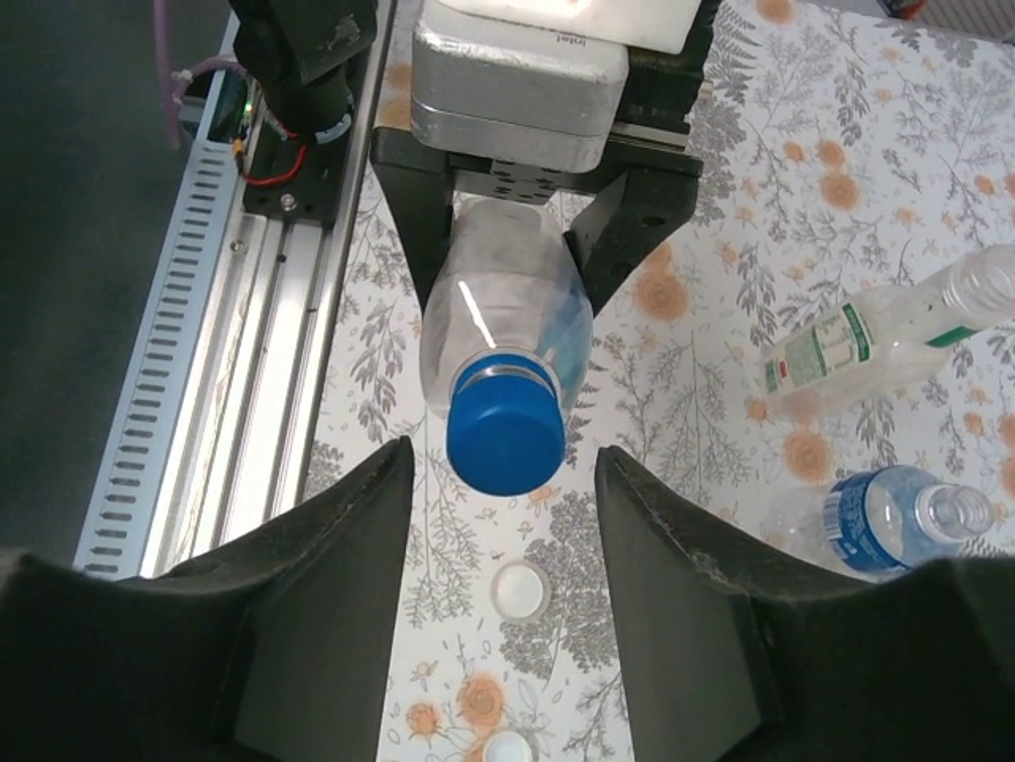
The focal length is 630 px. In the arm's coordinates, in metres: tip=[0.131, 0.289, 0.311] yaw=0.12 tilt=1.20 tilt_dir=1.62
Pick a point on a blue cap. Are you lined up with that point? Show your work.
Blue cap: pixel (505, 421)
Spot straight below the gripper: (499, 462)
Error right in the picture ≈ 0.000 m
Error up in the picture ≈ 0.009 m
Picture right, in the arm's axes = (cos(yaw), sin(yaw)) = (cos(0.12), sin(0.12)) = (0.993, 0.120)
Picture up, in the arm's axes = (-sin(yaw), cos(yaw)) = (-0.120, 0.993)
Move = error right * picture right + error up * picture up = 0.000 * (0.993, 0.120) + 0.009 * (-0.120, 0.993) = (-0.001, 0.009) m
New position = tip + move = (0.131, 0.289) + (-0.001, 0.009) = (0.130, 0.298) m
Length of the move = sqrt((-0.001)^2 + 0.009^2) = 0.009 m
Lined up (within 0.02 m)? 0.009 < 0.02, so yes
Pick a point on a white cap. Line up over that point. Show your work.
White cap: pixel (519, 591)
Spot straight below the gripper: (499, 462)
Error right in the picture ≈ 0.060 m
Error up in the picture ≈ -0.029 m
Picture right, in the arm's axes = (cos(yaw), sin(yaw)) = (cos(0.12), sin(0.12)) = (0.993, 0.120)
Picture up, in the arm's axes = (-sin(yaw), cos(yaw)) = (-0.120, 0.993)
Move = error right * picture right + error up * picture up = 0.060 * (0.993, 0.120) + (-0.029) * (-0.120, 0.993) = (0.063, -0.022) m
New position = tip + move = (0.131, 0.289) + (0.063, -0.022) = (0.194, 0.267) m
Length of the move = sqrt(0.063^2 + (-0.022)^2) = 0.067 m
Lined up to begin with (within 0.02 m)? 0.067 >= 0.02, so no
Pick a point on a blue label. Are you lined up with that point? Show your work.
Blue label: pixel (847, 524)
Spot straight below the gripper: (499, 462)
Error right in the picture ≈ 0.246 m
Error up in the picture ≈ 0.010 m (measured in the arm's xy plane; from this camera angle, the point appears below the landing spot)
Picture right, in the arm's axes = (cos(yaw), sin(yaw)) = (cos(0.12), sin(0.12)) = (0.993, 0.120)
Picture up, in the arm's axes = (-sin(yaw), cos(yaw)) = (-0.120, 0.993)
Move = error right * picture right + error up * picture up = 0.246 * (0.993, 0.120) + 0.010 * (-0.120, 0.993) = (0.243, 0.039) m
New position = tip + move = (0.131, 0.289) + (0.243, 0.039) = (0.374, 0.328) m
Length of the move = sqrt(0.243^2 + 0.039^2) = 0.246 m
Lined up (within 0.02 m)? 0.246 >= 0.02, so no
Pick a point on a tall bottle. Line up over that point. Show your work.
Tall bottle: pixel (885, 340)
Spot straight below the gripper: (499, 462)
Error right in the picture ≈ 0.264 m
Error up in the picture ≈ 0.116 m
Picture right, in the arm's axes = (cos(yaw), sin(yaw)) = (cos(0.12), sin(0.12)) = (0.993, 0.120)
Picture up, in the arm's axes = (-sin(yaw), cos(yaw)) = (-0.120, 0.993)
Move = error right * picture right + error up * picture up = 0.264 * (0.993, 0.120) + 0.116 * (-0.120, 0.993) = (0.248, 0.147) m
New position = tip + move = (0.131, 0.289) + (0.248, 0.147) = (0.379, 0.436) m
Length of the move = sqrt(0.248^2 + 0.147^2) = 0.288 m
Lined up to begin with (within 0.02 m)? 0.288 >= 0.02, so no
